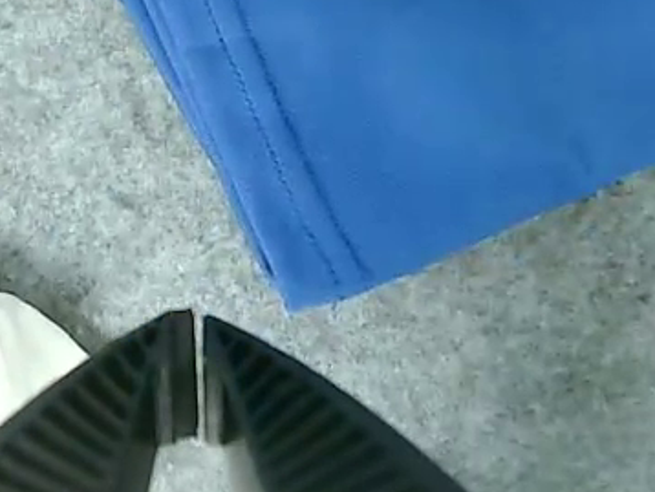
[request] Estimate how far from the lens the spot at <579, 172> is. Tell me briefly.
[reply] The camera sees the spot at <579, 172> at a depth of 21.2 cm.
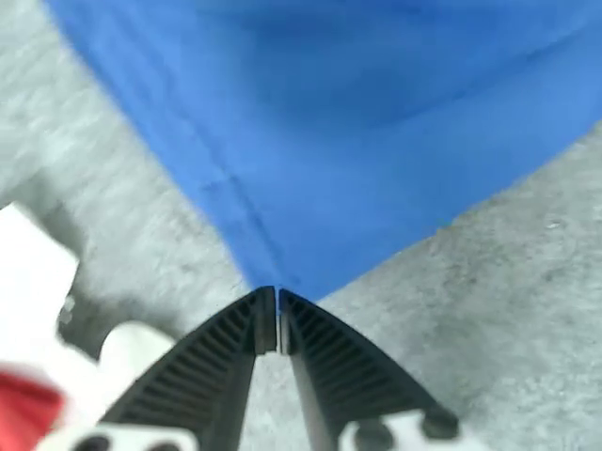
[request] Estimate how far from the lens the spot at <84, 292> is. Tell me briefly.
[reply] The camera sees the spot at <84, 292> at a depth of 21.5 cm.
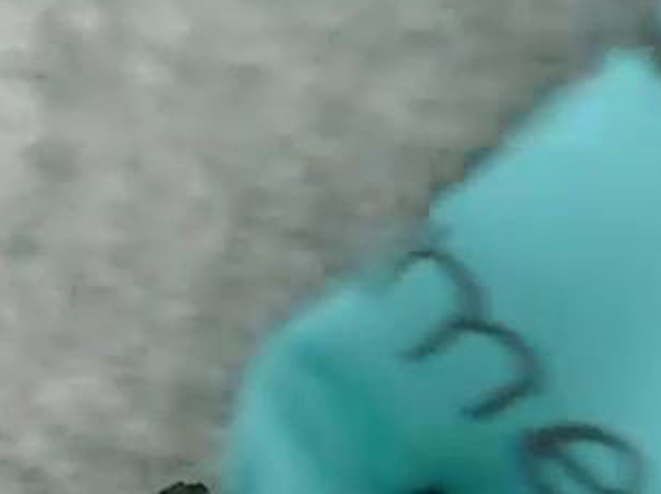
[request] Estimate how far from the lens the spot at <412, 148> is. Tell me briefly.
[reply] The camera sees the spot at <412, 148> at a depth of 10.2 cm.
